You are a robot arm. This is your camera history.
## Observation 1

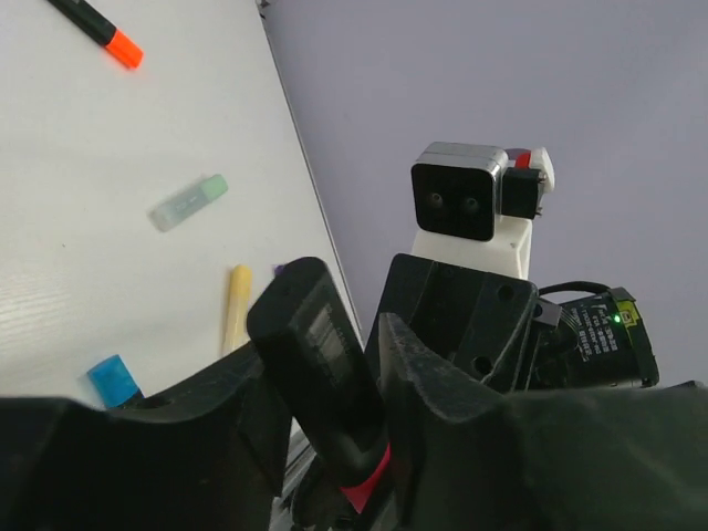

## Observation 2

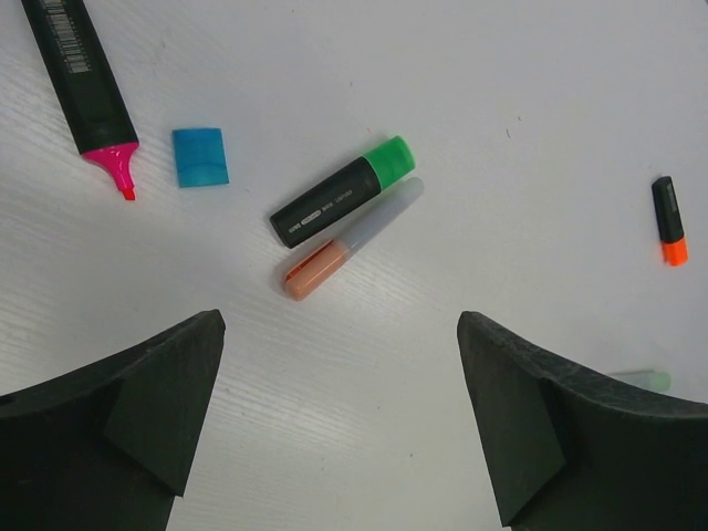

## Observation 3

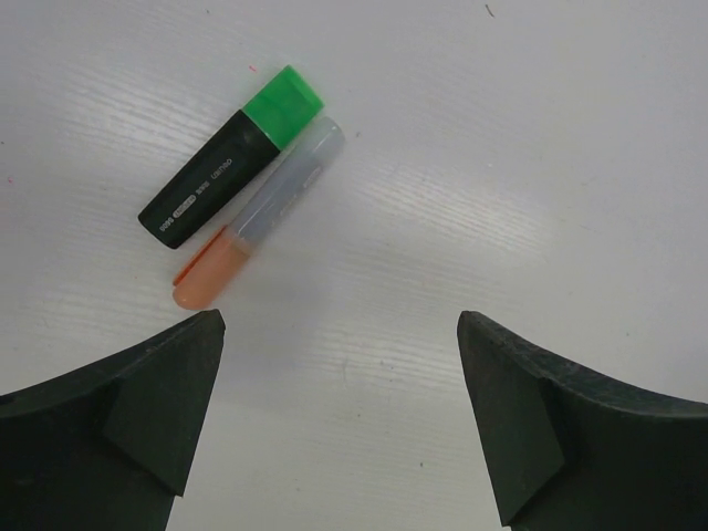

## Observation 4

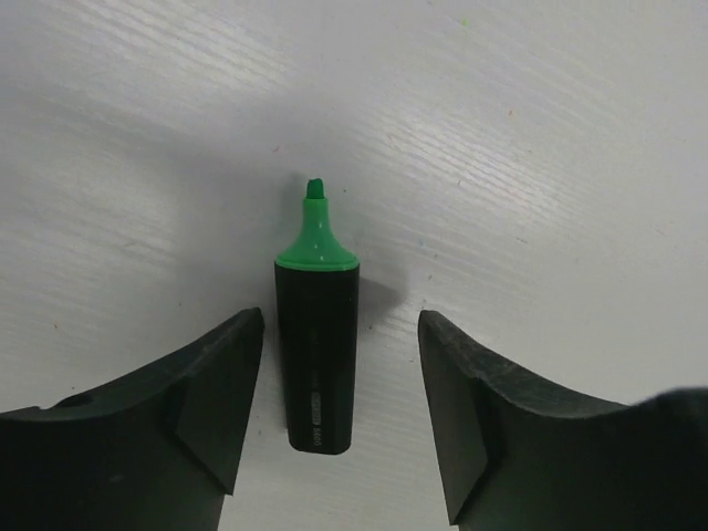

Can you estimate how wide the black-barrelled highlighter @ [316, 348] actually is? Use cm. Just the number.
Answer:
2.6
